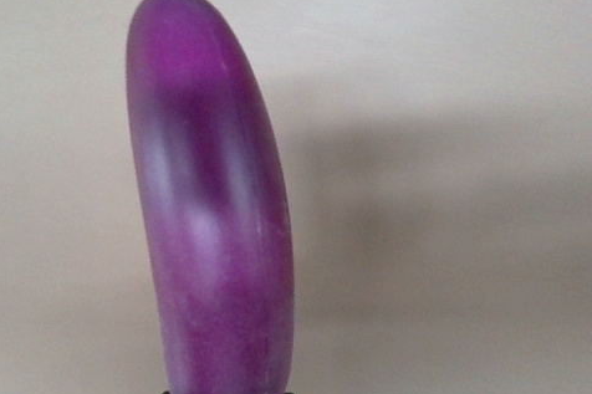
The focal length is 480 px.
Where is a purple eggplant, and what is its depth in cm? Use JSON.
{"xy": [210, 182], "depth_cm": 10.7}
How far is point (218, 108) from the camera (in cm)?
10.5
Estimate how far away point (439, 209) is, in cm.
30.9
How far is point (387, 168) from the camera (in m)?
0.307
